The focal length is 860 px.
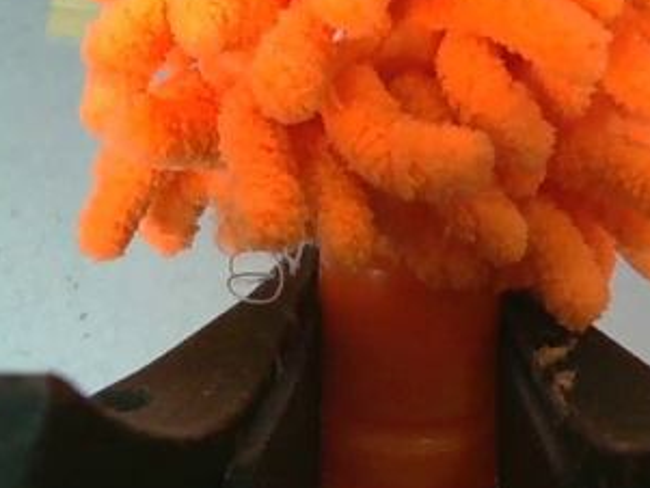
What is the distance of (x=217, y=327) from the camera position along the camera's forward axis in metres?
0.102

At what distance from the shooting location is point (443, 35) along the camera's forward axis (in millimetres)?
90

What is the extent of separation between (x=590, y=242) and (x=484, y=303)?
0.015m

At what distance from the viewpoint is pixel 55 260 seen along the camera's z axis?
1.469 feet

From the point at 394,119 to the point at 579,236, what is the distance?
0.028 m

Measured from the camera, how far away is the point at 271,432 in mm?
76

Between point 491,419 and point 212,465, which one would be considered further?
point 491,419

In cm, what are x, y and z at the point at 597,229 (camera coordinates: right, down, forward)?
(3.3, -0.2, 10.2)

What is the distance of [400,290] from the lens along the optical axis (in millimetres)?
100

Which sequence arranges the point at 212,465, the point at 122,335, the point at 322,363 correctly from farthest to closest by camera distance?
the point at 122,335 > the point at 322,363 > the point at 212,465

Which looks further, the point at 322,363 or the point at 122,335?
the point at 122,335

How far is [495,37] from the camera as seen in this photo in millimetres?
86

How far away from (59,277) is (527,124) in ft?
1.283

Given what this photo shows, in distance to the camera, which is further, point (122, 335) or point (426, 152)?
point (122, 335)

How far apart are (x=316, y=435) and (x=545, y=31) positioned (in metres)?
0.055

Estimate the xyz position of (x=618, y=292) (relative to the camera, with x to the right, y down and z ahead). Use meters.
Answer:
(0.159, 0.027, 0.454)

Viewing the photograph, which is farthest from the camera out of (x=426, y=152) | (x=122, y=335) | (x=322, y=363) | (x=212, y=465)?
(x=122, y=335)

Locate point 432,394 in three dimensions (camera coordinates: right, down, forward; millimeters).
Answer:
(13, 18, 104)

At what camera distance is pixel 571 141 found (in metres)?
0.093

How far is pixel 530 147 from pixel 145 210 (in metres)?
0.045

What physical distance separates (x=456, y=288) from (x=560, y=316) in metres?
0.013

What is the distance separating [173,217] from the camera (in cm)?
10.4

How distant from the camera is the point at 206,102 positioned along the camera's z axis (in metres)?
0.094
